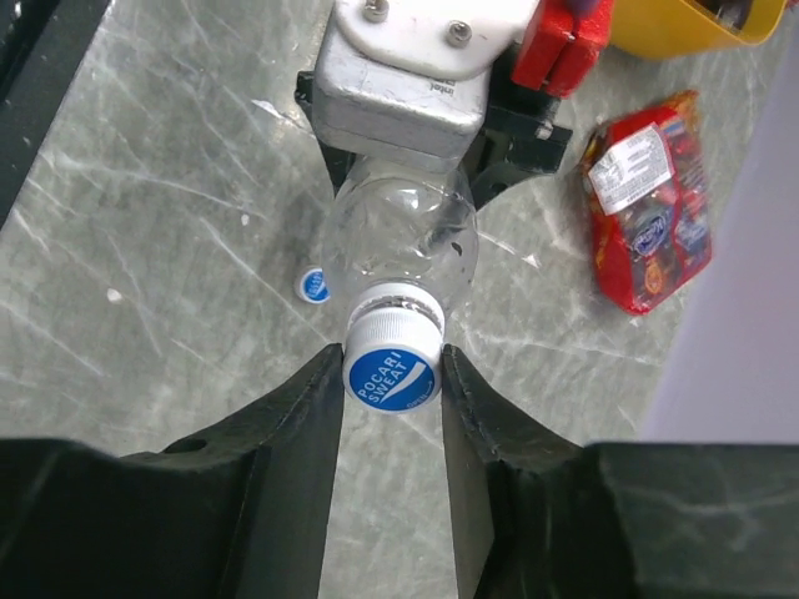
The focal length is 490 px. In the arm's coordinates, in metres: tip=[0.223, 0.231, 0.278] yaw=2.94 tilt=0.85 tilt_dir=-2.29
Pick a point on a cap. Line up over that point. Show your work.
Cap: pixel (392, 355)
Spot straight below the gripper: (391, 357)
Error right in the image ≈ -0.006 m
Error up in the image ≈ 0.005 m
Image right, in the arm's axes = (cos(yaw), sin(yaw)) = (cos(2.94), sin(2.94)) = (-0.980, 0.200)
Image up, in the arm's axes = (-sin(yaw), cos(yaw)) = (-0.200, -0.980)
Move = error right × image right + error up × image up = -0.006 × (-0.980, 0.200) + 0.005 × (-0.200, -0.980) = (0.005, -0.006) m
Target = tip + move = (0.223, 0.231) + (0.005, -0.006) = (0.228, 0.225) m
Distance to move = √(0.005² + (-0.006)²) = 0.008 m
Lined up already (within 0.02 m)? 0.008 < 0.02, so yes
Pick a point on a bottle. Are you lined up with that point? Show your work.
Bottle: pixel (401, 225)
Spot straight below the gripper: (391, 357)
Error right in the image ≈ 0.012 m
Error up in the image ≈ 0.039 m
Image right, in the arm's axes = (cos(yaw), sin(yaw)) = (cos(2.94), sin(2.94)) = (-0.980, 0.200)
Image up, in the arm's axes = (-sin(yaw), cos(yaw)) = (-0.200, -0.980)
Move = error right × image right + error up × image up = 0.012 × (-0.980, 0.200) + 0.039 × (-0.200, -0.980) = (-0.020, -0.036) m
Target = tip + move = (0.223, 0.231) + (-0.020, -0.036) = (0.203, 0.195) m
Distance to move = √((-0.020)² + (-0.036)²) = 0.041 m
Lined up (within 0.02 m)? 0.041 ≥ 0.02, so no
